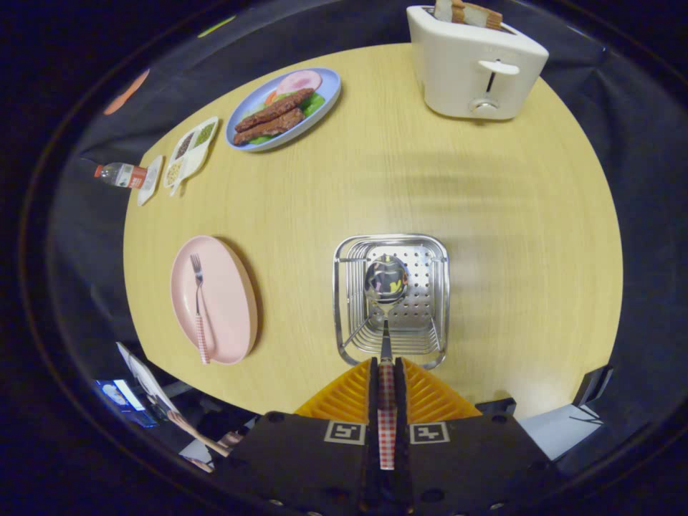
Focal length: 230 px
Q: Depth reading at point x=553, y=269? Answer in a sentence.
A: I'd estimate 186 mm.
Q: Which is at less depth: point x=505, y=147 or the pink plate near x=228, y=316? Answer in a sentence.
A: That would be point x=505, y=147.
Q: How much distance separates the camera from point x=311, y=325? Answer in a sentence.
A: It's 269 mm away.
